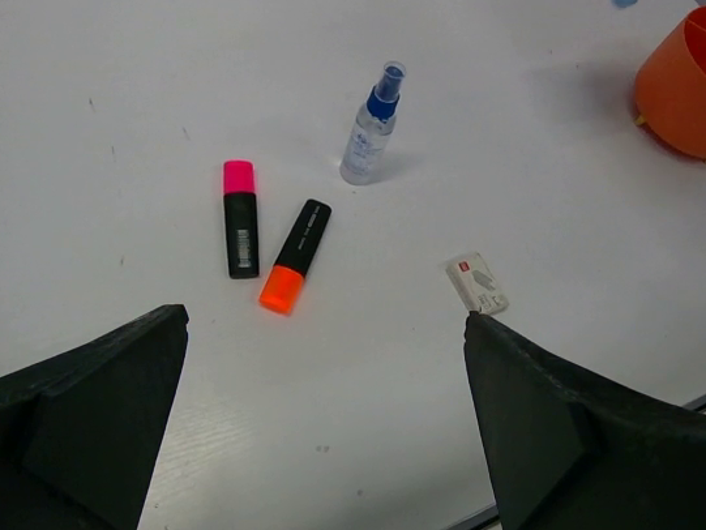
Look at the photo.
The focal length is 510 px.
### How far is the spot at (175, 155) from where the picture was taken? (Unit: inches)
The camera is 17.5 in from the spot at (175, 155).

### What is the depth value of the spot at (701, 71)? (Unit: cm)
Somewhere near 49.5 cm.

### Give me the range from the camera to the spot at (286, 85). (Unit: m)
0.502 m.

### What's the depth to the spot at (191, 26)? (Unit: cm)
Maybe 50.7 cm.

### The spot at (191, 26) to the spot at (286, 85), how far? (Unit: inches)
Estimated: 4.5 in.

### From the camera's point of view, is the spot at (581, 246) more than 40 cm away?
Yes

